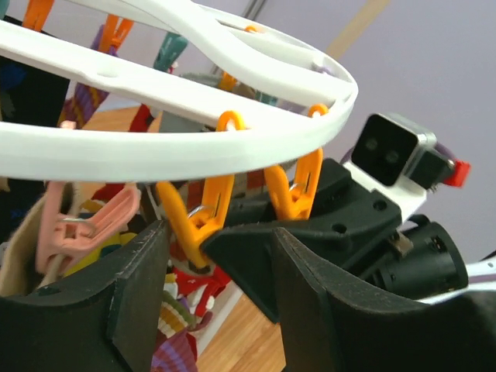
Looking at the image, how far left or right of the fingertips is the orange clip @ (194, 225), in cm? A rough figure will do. Maybe 1 cm to the left.
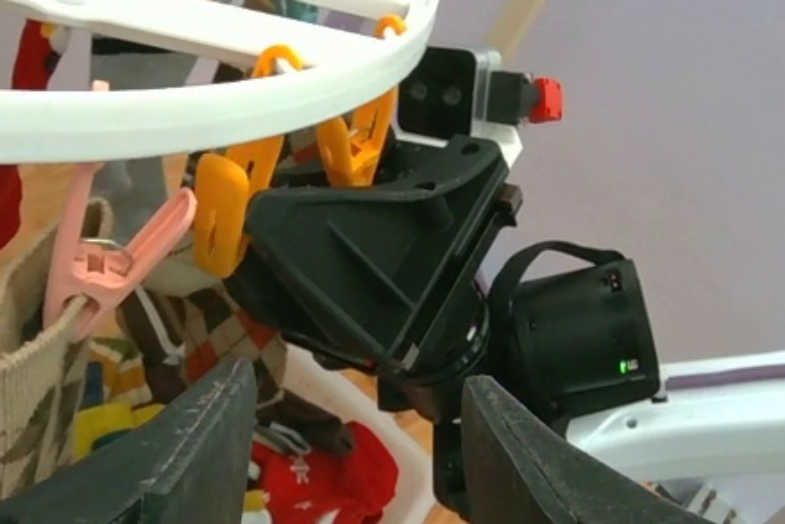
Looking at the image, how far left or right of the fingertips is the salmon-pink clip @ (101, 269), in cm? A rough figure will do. Maybe 7 cm to the left.
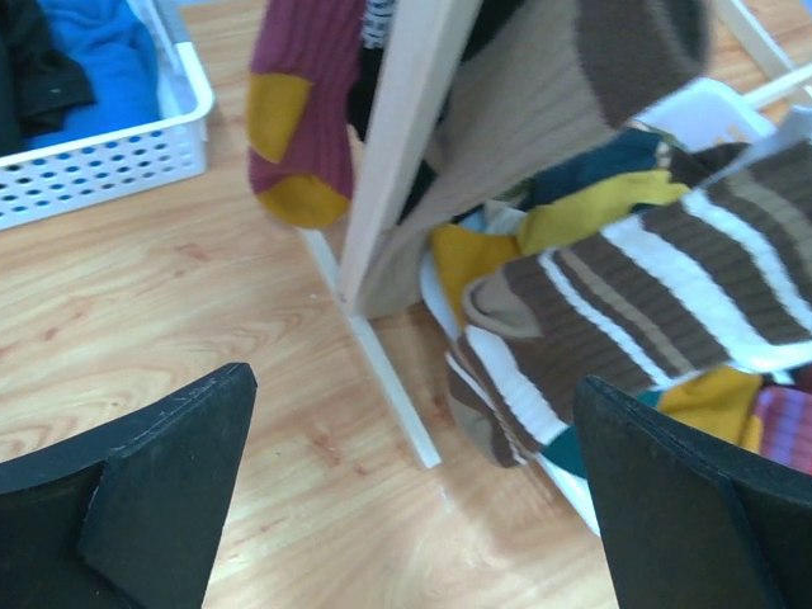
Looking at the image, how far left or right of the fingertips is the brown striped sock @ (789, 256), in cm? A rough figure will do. Maybe 10 cm to the right.
